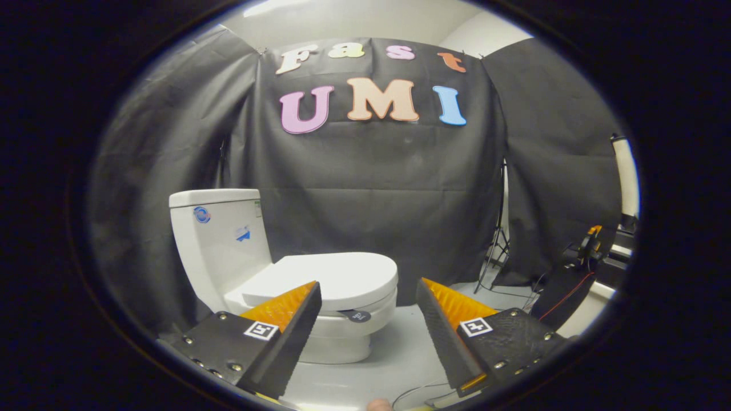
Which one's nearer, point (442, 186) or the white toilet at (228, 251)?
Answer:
Closer: the white toilet at (228, 251)
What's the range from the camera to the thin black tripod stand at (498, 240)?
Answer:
1.011 m or so.
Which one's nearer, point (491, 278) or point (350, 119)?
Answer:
Point (350, 119) is closest.
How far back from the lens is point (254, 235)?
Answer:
That's 0.578 m.
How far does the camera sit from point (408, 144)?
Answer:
Maybe 0.842 m.
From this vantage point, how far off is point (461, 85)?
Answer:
Looks like 0.792 m.
